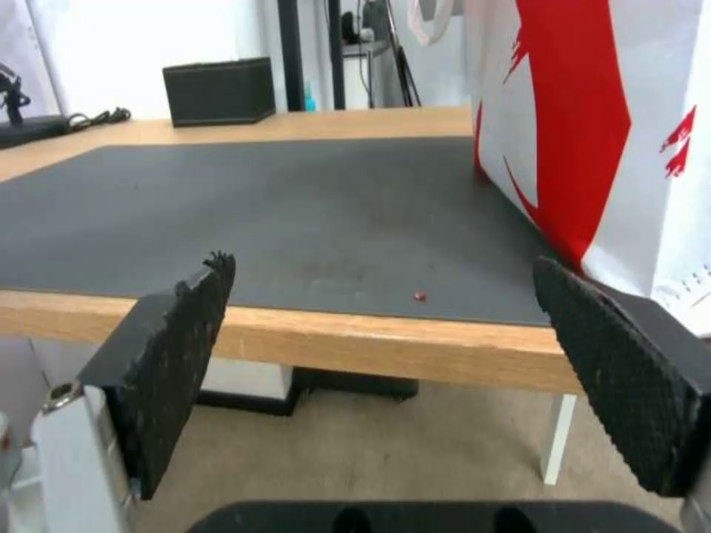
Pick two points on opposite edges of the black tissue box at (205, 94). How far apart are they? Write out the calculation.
Physical span ~ 22.8 cm
Endpoints: (168, 98), (273, 88)
Apparent span = sqrt((273 - 168)**2 + (98 - 88)**2) = 105 px
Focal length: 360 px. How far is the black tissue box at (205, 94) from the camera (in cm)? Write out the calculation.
Distance from the camera = focal length * physical span / apparent span = 360 * 22.8 / 105 = 78.2 cm
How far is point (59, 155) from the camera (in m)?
0.673
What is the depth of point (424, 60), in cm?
289.9
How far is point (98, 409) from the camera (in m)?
0.068
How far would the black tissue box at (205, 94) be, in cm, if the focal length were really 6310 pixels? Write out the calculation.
Distance from the camera = focal length * physical span / apparent span = 6310 * 22.8 / 105 = 1370.2 cm
